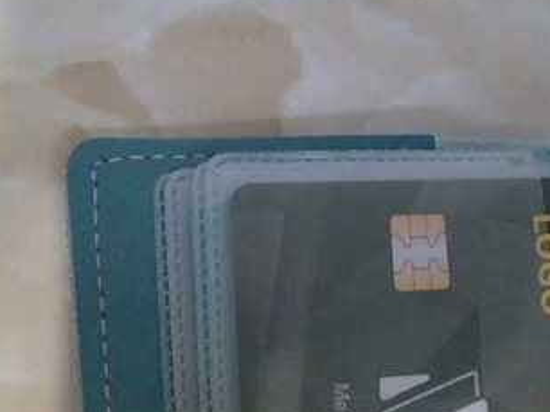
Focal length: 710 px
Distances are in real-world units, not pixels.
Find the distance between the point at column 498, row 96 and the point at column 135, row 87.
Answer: Close to 0.071 metres.
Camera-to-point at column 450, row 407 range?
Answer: Estimated at 0.107 metres.
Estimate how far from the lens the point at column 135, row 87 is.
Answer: Its depth is about 0.105 metres.
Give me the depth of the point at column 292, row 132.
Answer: 0.115 metres or so.
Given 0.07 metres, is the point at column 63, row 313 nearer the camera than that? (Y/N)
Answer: N
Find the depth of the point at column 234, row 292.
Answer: Roughly 0.097 metres from the viewpoint.
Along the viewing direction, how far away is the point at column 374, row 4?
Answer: I'd say 0.126 metres.
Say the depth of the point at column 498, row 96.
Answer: Estimated at 0.136 metres.
